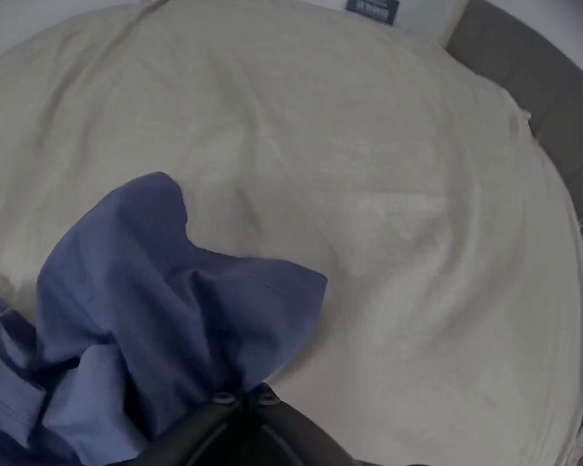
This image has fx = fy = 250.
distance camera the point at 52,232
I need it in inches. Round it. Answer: Around 4 in
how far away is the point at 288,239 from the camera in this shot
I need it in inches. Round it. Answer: Around 5 in
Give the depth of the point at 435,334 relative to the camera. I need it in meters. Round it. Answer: Around 0.13 m
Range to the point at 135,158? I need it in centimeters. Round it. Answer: Around 13 cm
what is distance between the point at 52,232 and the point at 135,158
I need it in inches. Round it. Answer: Around 3 in
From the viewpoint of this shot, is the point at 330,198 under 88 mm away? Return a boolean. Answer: False
